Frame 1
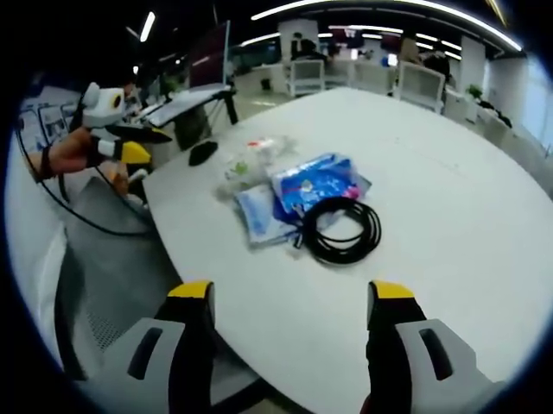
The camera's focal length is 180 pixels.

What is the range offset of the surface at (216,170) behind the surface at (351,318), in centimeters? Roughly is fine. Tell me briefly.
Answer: 23cm behind.
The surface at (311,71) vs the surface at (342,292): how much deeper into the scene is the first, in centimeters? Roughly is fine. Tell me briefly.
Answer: 175cm, approximately.
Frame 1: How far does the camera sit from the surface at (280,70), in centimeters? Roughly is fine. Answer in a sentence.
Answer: I'd estimate 323cm.
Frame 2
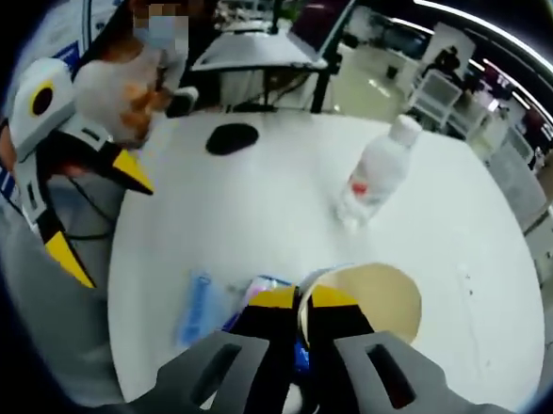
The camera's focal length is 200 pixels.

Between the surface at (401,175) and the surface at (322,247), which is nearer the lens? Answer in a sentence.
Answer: That's the surface at (401,175).
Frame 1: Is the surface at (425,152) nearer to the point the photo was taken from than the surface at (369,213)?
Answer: nope
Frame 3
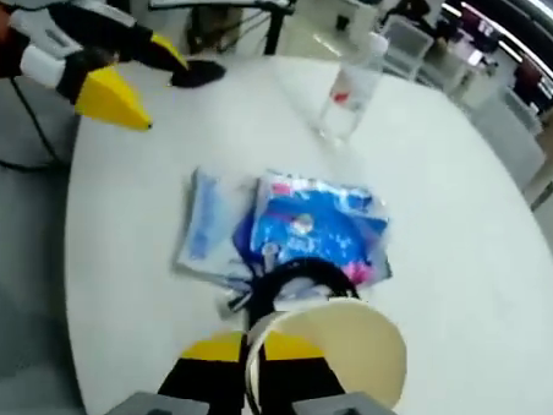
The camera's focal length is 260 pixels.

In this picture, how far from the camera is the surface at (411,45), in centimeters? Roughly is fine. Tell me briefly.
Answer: Depth: 173cm.
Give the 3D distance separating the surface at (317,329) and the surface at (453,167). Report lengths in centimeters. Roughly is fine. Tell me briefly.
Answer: Somewhere around 56cm.
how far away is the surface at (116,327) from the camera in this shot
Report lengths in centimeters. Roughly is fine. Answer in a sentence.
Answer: I'd estimate 17cm.
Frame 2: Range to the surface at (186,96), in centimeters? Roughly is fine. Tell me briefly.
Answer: 75cm.
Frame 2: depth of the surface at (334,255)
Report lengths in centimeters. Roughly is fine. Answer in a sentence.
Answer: Its depth is about 25cm.
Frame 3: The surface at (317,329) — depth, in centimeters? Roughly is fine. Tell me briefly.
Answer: Roughly 10cm.
